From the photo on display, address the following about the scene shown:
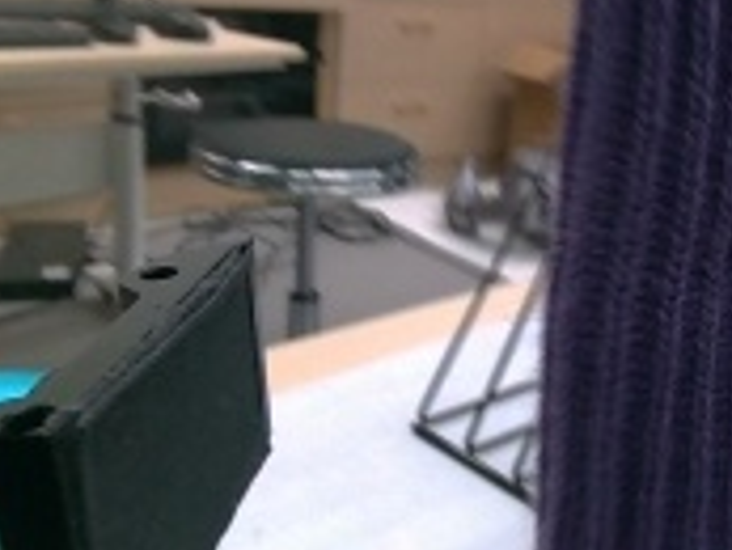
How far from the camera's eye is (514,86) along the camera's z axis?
3.292 m

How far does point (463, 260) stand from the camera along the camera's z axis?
100.01 inches

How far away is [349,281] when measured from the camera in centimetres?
237.3

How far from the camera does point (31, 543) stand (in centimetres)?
6.9

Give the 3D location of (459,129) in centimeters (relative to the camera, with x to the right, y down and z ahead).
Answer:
(34.1, -52.4, 327.3)

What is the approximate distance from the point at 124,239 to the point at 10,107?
1.631 feet

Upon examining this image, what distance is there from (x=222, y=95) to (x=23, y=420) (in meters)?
2.843

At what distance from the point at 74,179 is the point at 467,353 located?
1623mm

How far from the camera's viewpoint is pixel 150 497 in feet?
0.255

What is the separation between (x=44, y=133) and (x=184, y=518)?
1966 mm

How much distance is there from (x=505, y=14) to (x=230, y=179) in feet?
7.452

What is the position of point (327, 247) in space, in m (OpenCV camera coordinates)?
(-0.094, -0.078, 2.615)

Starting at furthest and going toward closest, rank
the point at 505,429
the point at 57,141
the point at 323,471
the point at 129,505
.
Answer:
1. the point at 57,141
2. the point at 505,429
3. the point at 323,471
4. the point at 129,505

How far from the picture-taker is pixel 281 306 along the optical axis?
2246 millimetres

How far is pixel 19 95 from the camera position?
2307mm

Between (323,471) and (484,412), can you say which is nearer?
(323,471)

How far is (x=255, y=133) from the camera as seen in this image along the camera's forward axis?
1.357 metres

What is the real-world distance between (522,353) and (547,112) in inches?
106.15

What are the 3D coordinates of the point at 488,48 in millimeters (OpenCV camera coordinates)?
(445, -813, 3252)

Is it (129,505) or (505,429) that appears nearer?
(129,505)

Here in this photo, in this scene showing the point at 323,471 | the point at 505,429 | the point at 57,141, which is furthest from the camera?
the point at 57,141

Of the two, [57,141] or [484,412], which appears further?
[57,141]

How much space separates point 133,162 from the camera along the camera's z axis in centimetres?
200.3
